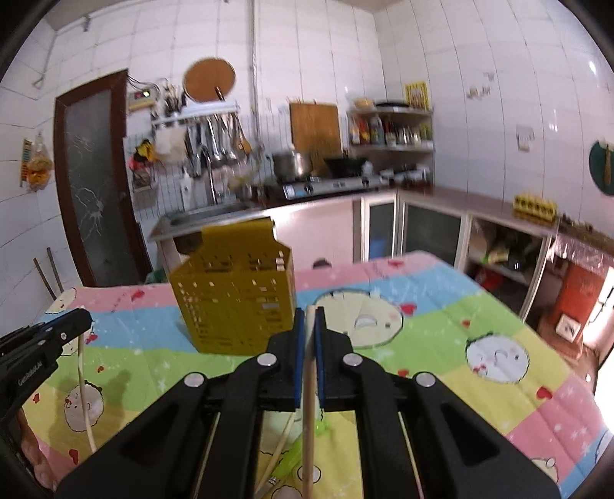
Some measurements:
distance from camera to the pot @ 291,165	131.9 cm.
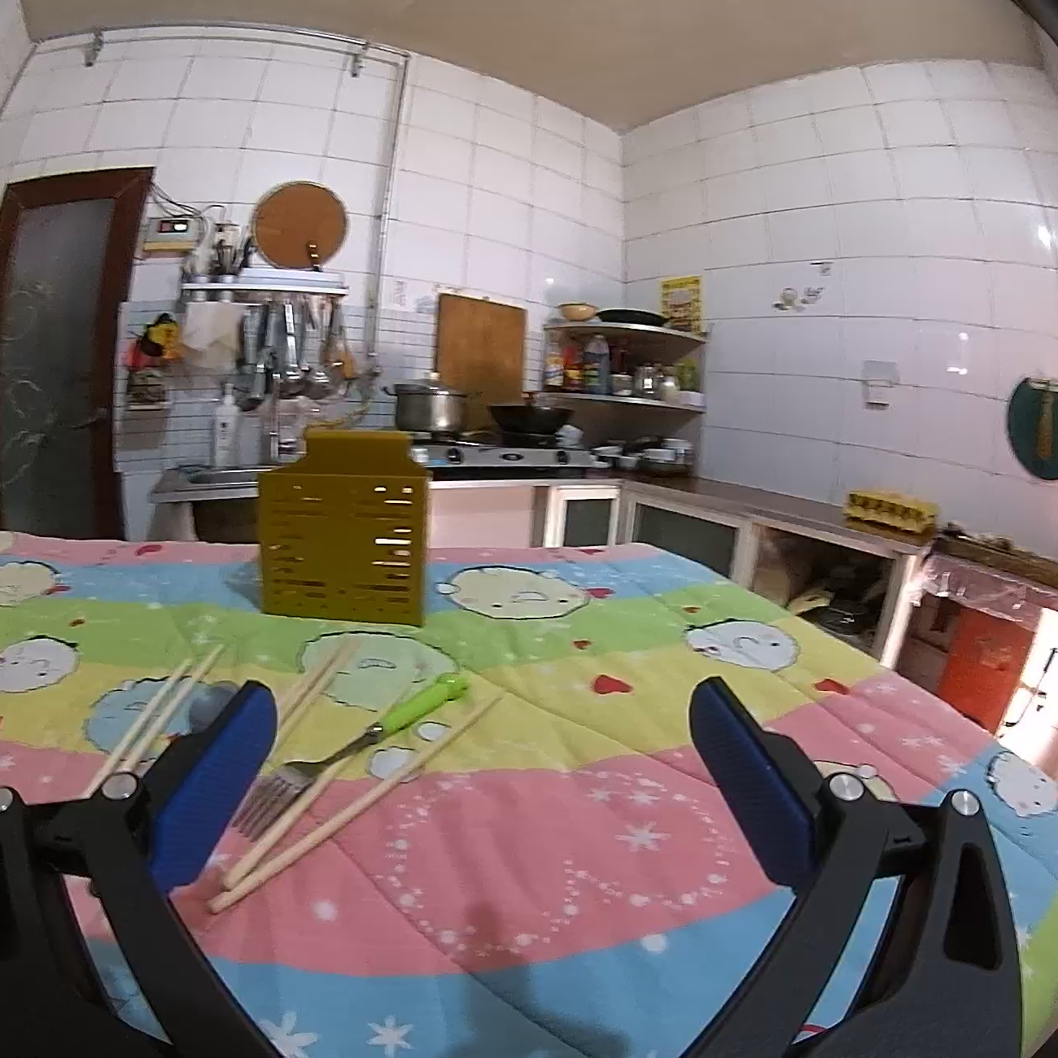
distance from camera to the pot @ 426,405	154.3 cm.
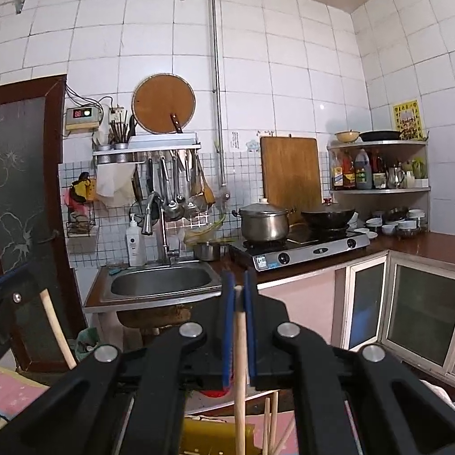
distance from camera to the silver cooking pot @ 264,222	130.4 cm.
